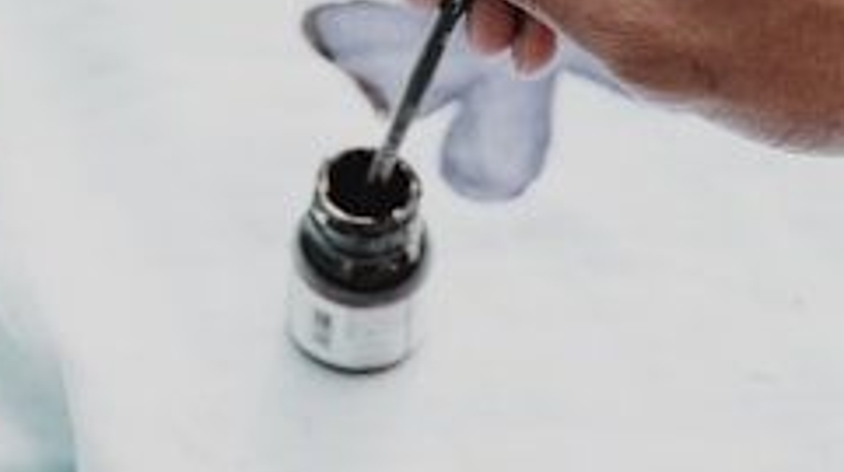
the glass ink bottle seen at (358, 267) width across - 3.4 cm
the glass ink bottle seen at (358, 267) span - 5.7 cm
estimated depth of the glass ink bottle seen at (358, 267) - 84.4 cm
